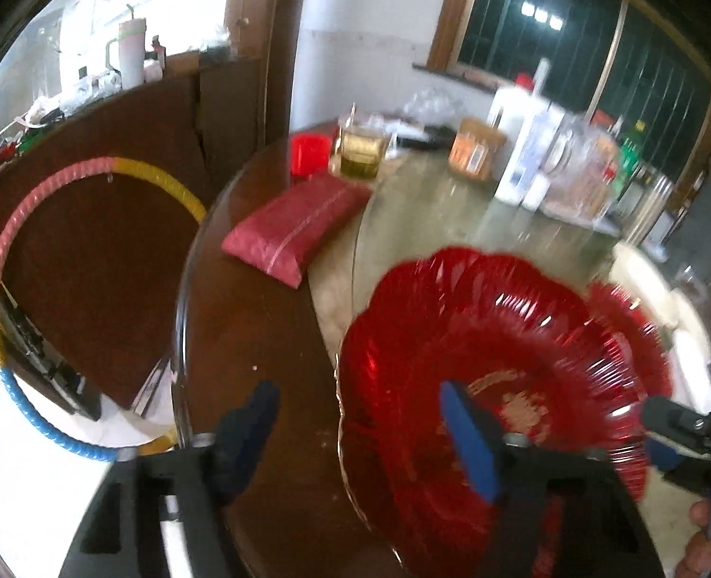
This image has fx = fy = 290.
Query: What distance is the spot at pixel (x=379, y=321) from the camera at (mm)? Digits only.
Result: 142
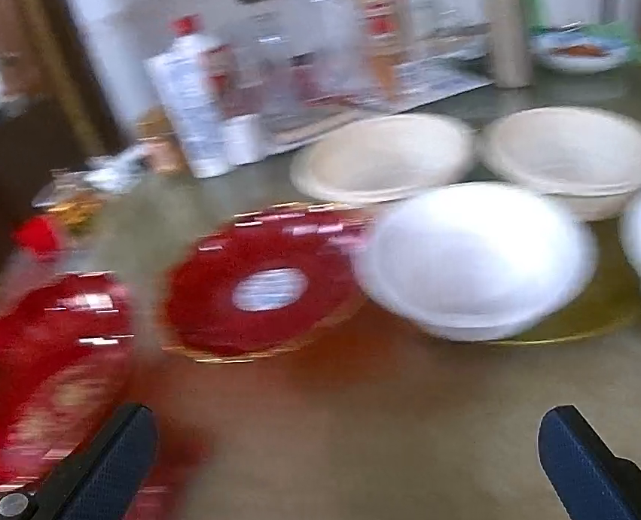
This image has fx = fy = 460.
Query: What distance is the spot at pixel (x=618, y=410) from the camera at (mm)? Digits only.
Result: 221
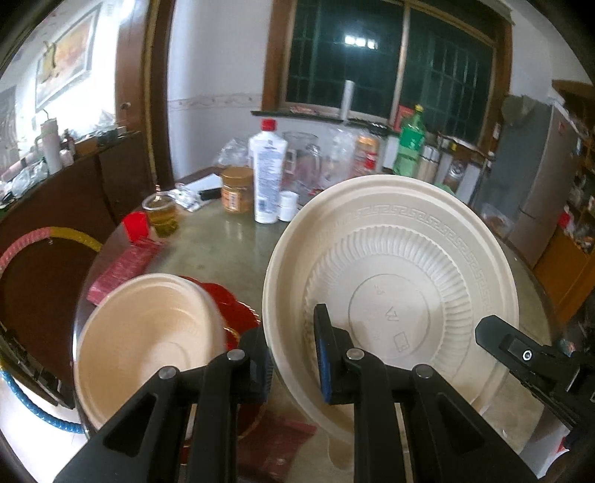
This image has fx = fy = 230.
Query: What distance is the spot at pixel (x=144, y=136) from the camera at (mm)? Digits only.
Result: 1064
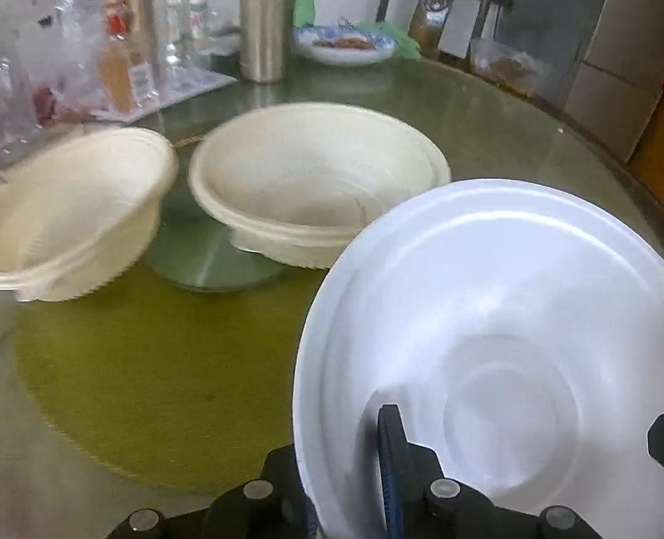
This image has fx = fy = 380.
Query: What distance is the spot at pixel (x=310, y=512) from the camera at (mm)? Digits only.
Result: 69
